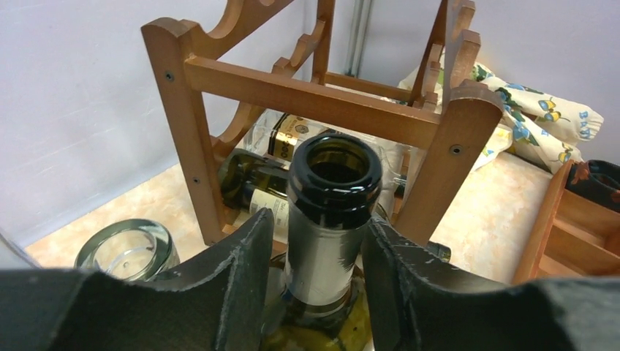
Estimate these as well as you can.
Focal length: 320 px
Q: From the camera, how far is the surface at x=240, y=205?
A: I'd say 39.5 centimeters.
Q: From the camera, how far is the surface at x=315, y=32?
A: I'd say 55.3 centimeters.
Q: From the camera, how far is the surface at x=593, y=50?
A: I'd say 50.6 centimeters.
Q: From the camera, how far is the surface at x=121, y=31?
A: I'd say 36.4 centimeters.
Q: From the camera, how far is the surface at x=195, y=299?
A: I'd say 5.7 centimeters.
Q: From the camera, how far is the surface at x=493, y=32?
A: I'd say 57.1 centimeters.
